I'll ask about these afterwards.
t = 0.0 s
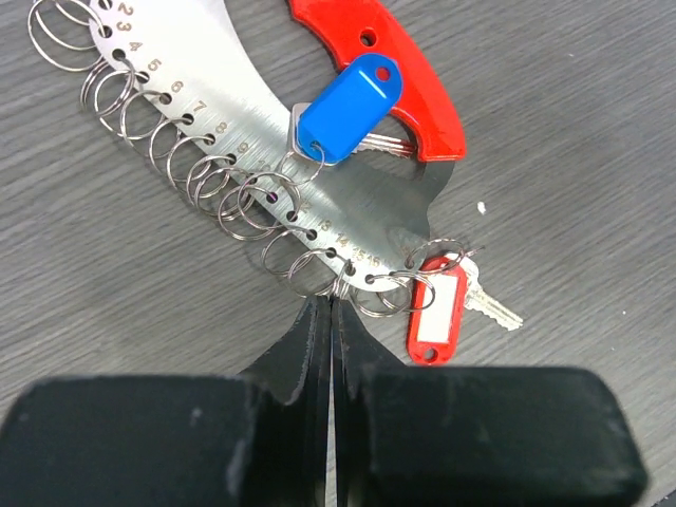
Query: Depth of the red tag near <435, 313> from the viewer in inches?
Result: Roughly 7.0 inches.
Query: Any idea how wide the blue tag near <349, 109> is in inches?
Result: Roughly 0.9 inches.
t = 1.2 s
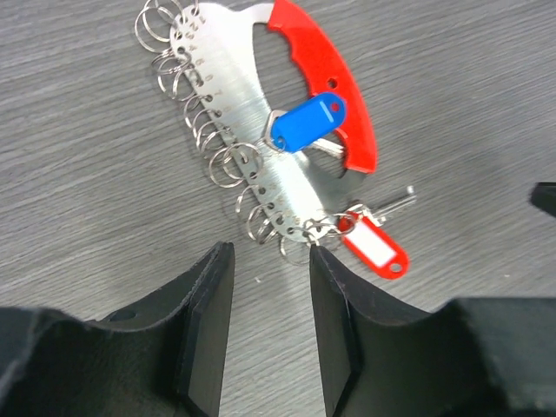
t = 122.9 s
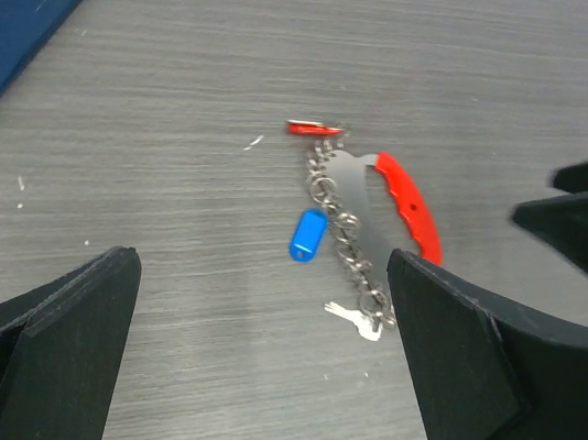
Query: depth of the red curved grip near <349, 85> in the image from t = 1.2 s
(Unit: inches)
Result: Roughly 8.1 inches.
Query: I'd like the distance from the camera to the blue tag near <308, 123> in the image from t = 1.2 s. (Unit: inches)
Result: Roughly 7.7 inches.
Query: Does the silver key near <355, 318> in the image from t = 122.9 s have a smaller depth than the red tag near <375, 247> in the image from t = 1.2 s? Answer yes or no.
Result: No.
